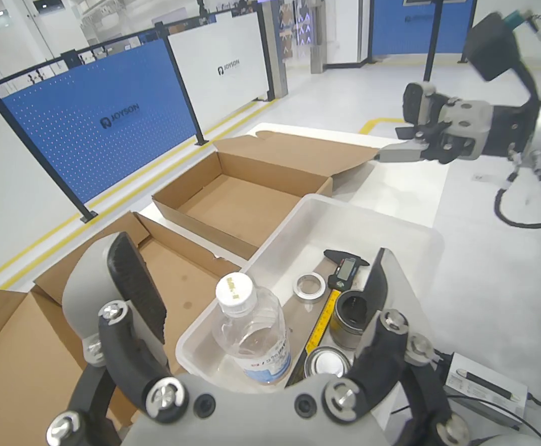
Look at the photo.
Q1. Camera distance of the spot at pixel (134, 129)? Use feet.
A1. Looks like 7.3 feet.

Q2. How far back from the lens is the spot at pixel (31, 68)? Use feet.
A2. Around 5.1 feet.

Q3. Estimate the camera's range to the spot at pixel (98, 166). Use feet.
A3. Somewhere near 6.8 feet.

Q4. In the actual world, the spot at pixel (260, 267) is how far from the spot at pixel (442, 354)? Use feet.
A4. ~3.1 feet

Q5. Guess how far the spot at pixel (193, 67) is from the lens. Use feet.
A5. 8.2 feet or so.

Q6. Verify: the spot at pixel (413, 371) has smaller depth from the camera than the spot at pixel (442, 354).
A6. yes

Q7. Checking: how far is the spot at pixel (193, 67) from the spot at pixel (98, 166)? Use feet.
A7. approx 4.7 feet

